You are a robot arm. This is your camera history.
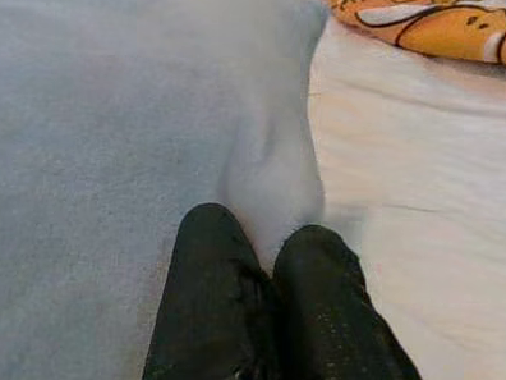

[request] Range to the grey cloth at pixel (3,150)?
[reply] about 0.110 metres
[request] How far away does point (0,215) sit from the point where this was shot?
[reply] about 0.100 metres
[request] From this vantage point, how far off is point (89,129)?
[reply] about 0.116 metres
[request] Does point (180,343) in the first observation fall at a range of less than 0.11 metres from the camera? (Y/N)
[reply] Y
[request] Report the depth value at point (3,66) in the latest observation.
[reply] about 0.125 metres
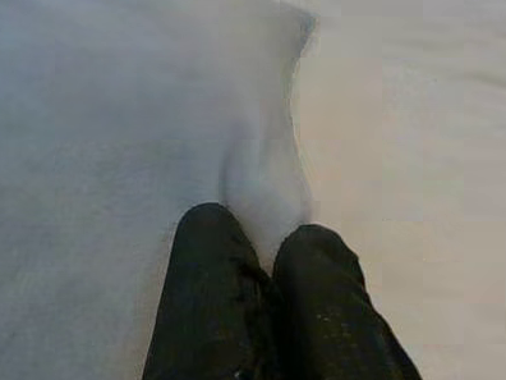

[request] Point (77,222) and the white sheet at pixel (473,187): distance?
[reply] about 0.394 metres
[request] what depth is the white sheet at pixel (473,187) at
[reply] about 0.435 metres
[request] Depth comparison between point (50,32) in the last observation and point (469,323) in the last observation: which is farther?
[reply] point (469,323) in the last observation
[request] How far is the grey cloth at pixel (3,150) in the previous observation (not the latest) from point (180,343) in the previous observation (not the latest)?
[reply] about 0.072 metres
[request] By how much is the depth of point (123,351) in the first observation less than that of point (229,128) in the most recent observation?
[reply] 0.028 metres
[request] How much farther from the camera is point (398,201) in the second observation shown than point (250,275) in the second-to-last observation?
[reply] 0.359 metres
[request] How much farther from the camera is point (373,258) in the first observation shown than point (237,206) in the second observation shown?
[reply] 0.289 metres
